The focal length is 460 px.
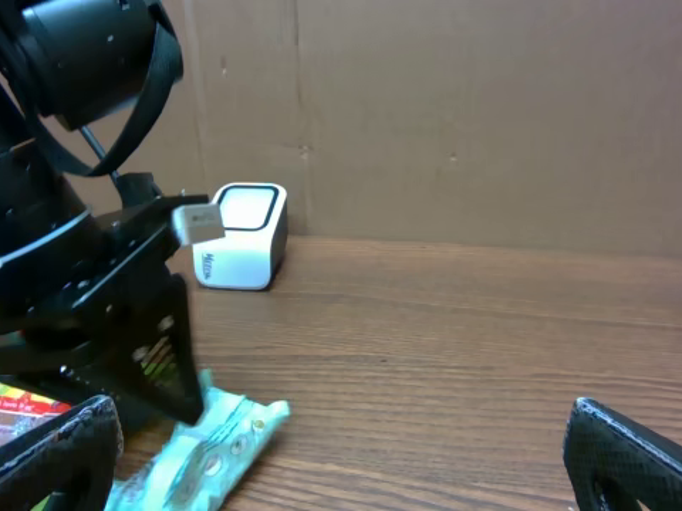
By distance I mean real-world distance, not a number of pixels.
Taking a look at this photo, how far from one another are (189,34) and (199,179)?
0.190 metres

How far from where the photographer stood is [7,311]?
19.6cm

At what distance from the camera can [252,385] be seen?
14.87 inches

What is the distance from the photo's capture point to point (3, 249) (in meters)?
0.181

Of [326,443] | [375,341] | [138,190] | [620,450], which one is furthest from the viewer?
[375,341]

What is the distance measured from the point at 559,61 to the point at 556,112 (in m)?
0.057

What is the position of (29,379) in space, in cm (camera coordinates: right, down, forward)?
(-14.9, 5.9, 21.8)

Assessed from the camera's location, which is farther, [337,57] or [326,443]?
[337,57]

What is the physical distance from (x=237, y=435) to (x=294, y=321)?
0.633 ft

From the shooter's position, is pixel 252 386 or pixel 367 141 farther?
pixel 367 141

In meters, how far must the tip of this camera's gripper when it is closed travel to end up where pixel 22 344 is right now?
0.174

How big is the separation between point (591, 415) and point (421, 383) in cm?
30.2

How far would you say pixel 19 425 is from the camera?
296 mm

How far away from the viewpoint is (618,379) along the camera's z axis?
0.377 meters

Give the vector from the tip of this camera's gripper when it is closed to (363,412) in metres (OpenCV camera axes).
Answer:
(0.017, 0.084, 0.255)

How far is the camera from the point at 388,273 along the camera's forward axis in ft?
1.822

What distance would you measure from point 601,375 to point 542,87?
33.3cm

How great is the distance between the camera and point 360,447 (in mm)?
319

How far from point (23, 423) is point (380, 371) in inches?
10.16

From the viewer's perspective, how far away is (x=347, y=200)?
25.05 inches

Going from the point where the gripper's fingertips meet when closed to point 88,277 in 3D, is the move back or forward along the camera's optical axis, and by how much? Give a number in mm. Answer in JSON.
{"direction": "forward", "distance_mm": 103}

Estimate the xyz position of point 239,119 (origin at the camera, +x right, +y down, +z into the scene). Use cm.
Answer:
(-13.6, -18.2, 61.5)

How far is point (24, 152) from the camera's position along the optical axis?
0.598ft

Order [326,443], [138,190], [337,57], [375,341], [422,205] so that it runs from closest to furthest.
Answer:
[138,190] → [326,443] → [375,341] → [337,57] → [422,205]

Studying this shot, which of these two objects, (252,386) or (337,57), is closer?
(252,386)

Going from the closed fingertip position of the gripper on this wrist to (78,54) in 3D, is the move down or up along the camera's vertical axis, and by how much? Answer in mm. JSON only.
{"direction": "up", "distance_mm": 114}

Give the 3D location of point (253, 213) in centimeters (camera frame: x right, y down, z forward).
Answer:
(-10.1, -4.9, 53.5)
